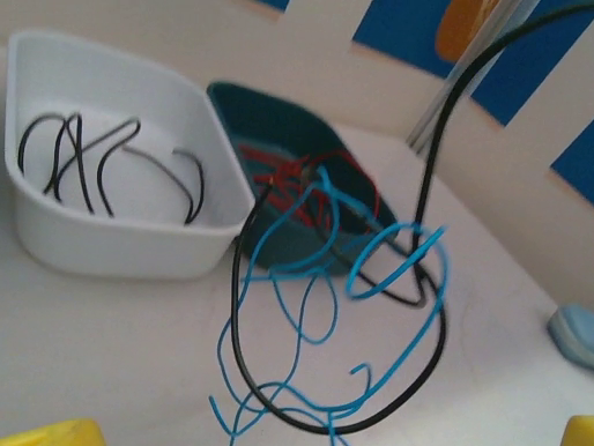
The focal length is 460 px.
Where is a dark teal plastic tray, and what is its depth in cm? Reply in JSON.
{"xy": [262, 121], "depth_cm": 54.4}
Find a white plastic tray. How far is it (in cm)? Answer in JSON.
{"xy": [60, 73], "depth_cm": 40.8}
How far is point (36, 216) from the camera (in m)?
0.26
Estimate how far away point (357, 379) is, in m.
0.37
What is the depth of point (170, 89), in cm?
45.4
